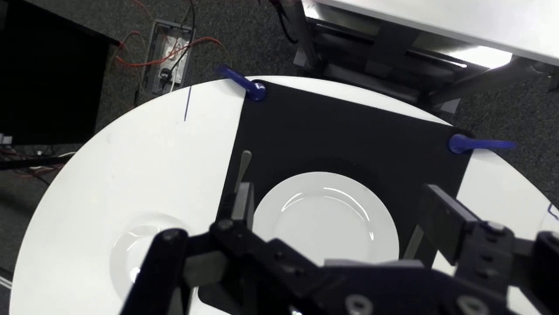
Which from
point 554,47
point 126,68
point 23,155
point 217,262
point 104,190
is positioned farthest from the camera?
point 23,155

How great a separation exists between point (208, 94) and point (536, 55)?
0.503m

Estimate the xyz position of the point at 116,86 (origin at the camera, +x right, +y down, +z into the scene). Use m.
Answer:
(-0.755, -0.335, 1.424)

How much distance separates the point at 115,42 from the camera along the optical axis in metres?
1.364

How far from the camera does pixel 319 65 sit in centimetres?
116.4

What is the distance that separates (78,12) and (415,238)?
5.667 ft

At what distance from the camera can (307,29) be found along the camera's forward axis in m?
0.739

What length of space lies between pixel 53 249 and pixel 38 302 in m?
0.137

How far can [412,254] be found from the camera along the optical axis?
48.4cm

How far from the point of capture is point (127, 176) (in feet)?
1.939

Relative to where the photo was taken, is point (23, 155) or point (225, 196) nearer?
point (225, 196)

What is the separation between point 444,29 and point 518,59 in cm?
19.4

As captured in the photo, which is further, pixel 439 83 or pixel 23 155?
pixel 23 155

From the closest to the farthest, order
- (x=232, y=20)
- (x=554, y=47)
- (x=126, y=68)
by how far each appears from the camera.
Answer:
(x=554, y=47), (x=232, y=20), (x=126, y=68)

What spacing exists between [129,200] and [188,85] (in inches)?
34.48

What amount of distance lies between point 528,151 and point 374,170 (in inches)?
39.08

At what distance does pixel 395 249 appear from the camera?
472 millimetres

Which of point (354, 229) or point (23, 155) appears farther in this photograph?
point (23, 155)

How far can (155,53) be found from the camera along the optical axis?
54.36 inches

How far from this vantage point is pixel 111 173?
599mm

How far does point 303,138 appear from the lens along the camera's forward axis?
0.511 meters

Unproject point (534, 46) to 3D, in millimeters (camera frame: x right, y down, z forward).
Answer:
(360, -154, 416)

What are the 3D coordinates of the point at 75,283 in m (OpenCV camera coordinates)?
(-0.428, 0.272, 0.641)
